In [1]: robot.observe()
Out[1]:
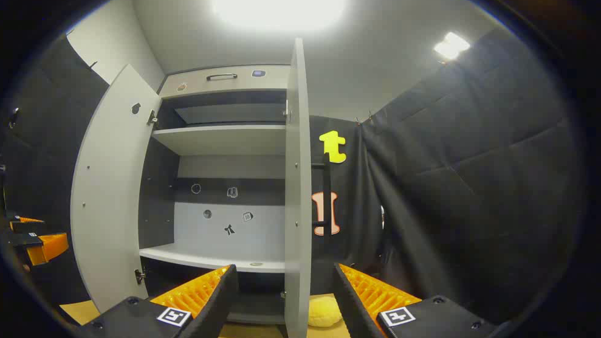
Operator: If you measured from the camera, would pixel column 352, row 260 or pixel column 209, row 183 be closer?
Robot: pixel column 209, row 183
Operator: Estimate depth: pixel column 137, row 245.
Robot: 38.6 centimetres
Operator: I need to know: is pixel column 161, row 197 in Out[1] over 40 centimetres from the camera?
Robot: yes
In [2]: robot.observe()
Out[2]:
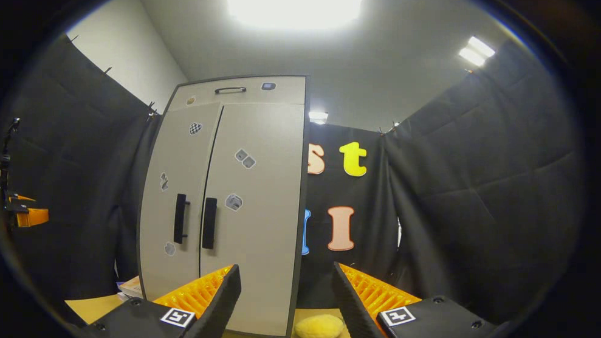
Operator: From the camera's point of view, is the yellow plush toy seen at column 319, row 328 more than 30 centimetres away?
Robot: yes
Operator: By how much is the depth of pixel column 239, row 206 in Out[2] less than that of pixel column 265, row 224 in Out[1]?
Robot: 29.1 centimetres
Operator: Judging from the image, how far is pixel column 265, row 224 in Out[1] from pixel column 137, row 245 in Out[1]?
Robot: 49.7 centimetres
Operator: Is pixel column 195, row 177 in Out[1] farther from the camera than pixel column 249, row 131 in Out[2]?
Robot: yes
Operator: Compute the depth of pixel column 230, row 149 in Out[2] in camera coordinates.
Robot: 49.3 centimetres
